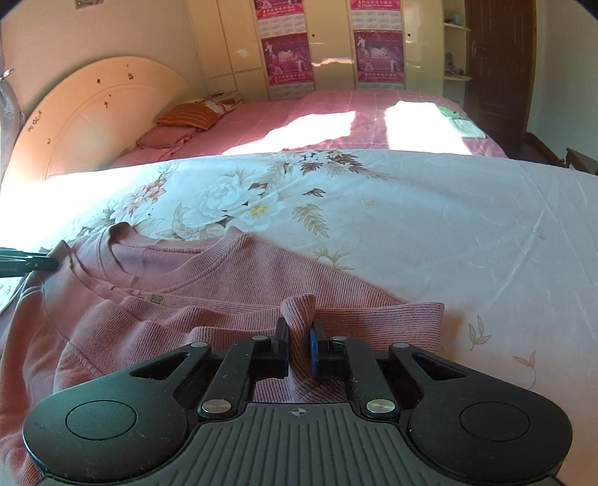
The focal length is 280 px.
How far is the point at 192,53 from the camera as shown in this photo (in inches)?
70.51

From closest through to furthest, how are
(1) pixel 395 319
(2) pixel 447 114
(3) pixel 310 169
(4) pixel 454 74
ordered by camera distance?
(1) pixel 395 319 < (3) pixel 310 169 < (2) pixel 447 114 < (4) pixel 454 74

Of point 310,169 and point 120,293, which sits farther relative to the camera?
point 310,169

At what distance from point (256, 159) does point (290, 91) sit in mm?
2139

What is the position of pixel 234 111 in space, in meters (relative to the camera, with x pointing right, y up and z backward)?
(-0.448, 1.013, -1.710)

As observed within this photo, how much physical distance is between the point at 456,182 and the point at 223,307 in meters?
0.268

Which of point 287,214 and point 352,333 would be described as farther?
point 287,214

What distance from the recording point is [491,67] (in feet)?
5.732

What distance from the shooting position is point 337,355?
0.093 meters

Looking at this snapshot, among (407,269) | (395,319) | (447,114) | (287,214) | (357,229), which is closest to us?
(395,319)

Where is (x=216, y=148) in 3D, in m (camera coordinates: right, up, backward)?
(-0.398, 0.527, -1.233)

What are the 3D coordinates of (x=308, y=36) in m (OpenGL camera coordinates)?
(0.066, 1.760, -1.703)

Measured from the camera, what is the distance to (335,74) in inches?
75.13

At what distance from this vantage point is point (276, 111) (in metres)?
1.529

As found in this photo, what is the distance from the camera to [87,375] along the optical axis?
5.55 inches

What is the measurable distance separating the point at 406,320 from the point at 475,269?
3.70 inches

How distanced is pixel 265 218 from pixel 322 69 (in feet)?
7.267

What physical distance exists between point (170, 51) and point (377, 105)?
163.5 centimetres

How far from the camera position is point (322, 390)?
11.9cm

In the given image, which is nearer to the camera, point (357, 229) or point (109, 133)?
point (357, 229)

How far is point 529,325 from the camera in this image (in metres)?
0.147

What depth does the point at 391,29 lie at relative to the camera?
1.530 metres

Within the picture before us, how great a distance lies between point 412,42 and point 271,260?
2.345 metres
